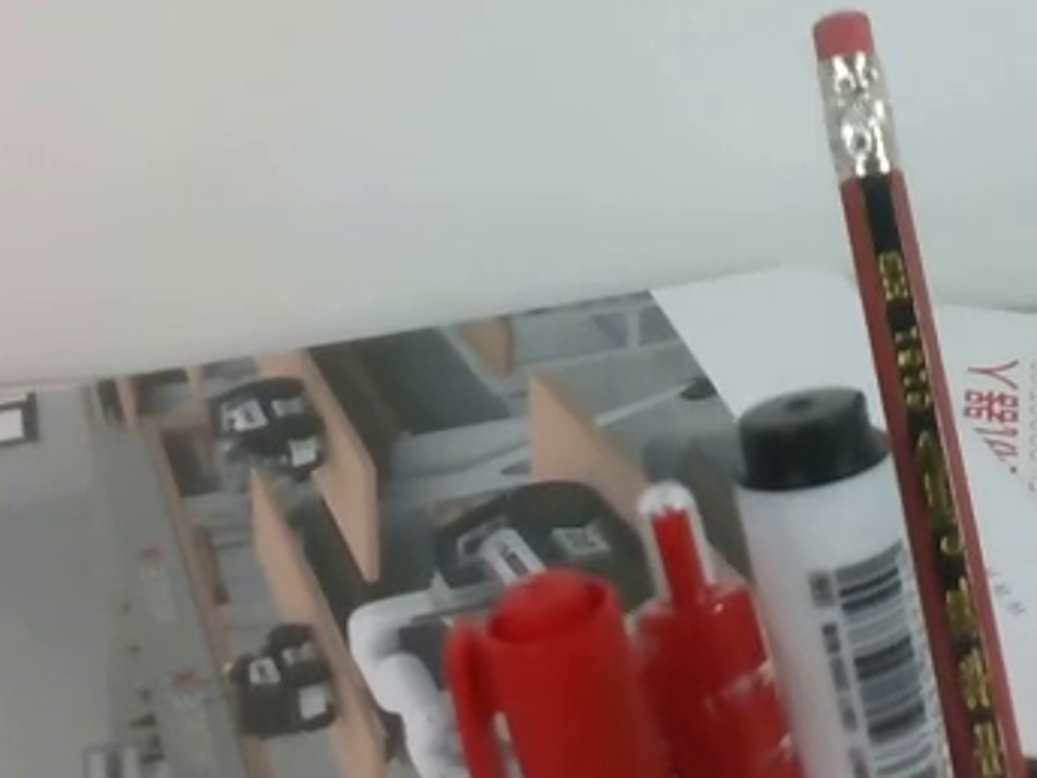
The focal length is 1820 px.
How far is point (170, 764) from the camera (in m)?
0.308
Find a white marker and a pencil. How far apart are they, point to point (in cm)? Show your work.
White marker: pixel (824, 529), depth ~ 17.7 cm
Pencil: pixel (951, 577), depth ~ 19.3 cm
Difference across the image ~ 1.6 cm
Depth difference = 19.3 - 17.7 = 1.6 cm
Distance = sqrt(difference across the image**2 + depth difference**2) = sqrt(1.6**2 + 1.6**2) = 2.3 cm
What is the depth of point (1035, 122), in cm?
45.0
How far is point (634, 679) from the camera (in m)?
0.162
